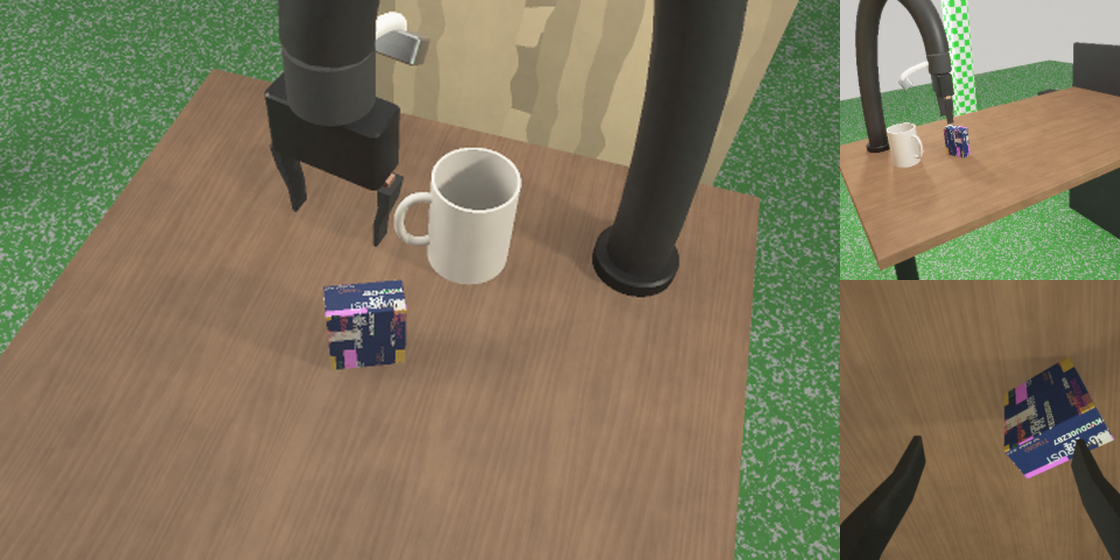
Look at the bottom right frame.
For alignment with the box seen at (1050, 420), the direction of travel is right.
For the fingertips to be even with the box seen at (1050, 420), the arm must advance 5.6 cm.
